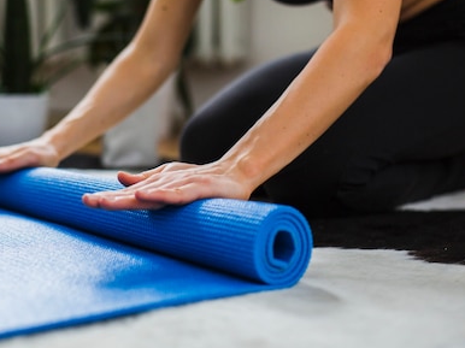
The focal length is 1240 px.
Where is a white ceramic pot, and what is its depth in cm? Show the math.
Position in the image: (140, 133)
Endpoints: (113, 166), (175, 82)
Apparent size = √((175 - 113)² + (166 - 82)²) = 104 px
Real size ≈ 19.5 cm
Depth = focal length × real size / apparent size = 1240 × 19.5 / 104 = 232.5 cm
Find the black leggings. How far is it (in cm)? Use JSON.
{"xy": [388, 113], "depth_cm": 164.7}
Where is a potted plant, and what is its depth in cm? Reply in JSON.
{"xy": [5, 68], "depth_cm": 252.3}
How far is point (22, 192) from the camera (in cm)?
155.0
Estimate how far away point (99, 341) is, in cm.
115.5
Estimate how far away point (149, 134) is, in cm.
233.9
